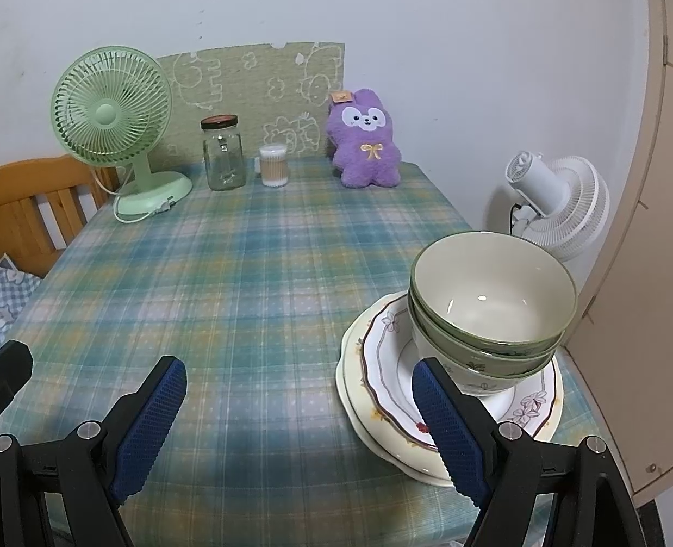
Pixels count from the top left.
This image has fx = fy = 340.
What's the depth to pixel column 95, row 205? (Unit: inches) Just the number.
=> 26.3
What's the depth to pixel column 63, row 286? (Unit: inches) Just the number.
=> 14.6
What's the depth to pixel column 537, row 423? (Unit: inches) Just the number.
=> 8.1
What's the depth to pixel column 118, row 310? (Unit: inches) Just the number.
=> 13.7
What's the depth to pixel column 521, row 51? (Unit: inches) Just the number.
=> 24.3
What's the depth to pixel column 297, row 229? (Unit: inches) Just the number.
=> 20.0
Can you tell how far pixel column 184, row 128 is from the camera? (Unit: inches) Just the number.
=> 25.4
